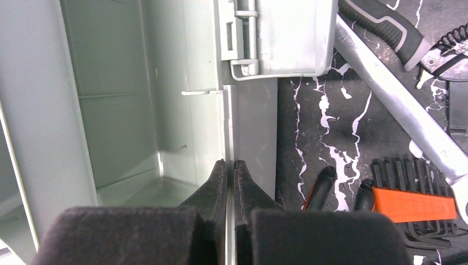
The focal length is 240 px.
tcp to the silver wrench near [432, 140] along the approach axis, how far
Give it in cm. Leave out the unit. 2.3
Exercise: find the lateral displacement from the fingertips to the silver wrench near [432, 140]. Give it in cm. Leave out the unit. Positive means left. -14.5
